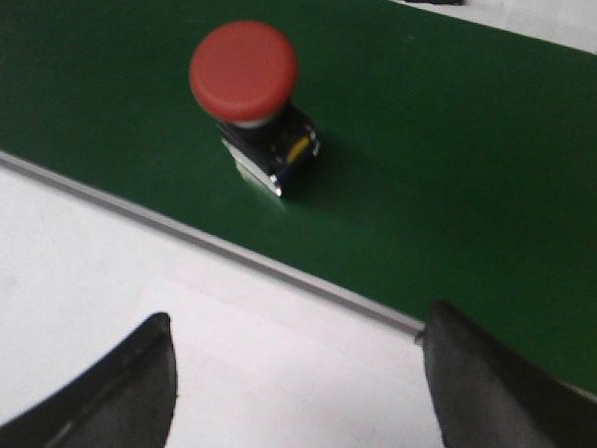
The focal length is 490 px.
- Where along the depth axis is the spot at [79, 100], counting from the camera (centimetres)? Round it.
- 26 centimetres
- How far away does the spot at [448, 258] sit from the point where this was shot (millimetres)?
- 218 millimetres
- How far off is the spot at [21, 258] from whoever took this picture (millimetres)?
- 314 millimetres
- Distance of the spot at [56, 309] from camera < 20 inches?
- yep
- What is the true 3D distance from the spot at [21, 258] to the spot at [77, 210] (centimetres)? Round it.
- 5 centimetres
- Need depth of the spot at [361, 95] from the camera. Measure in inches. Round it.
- 10 inches
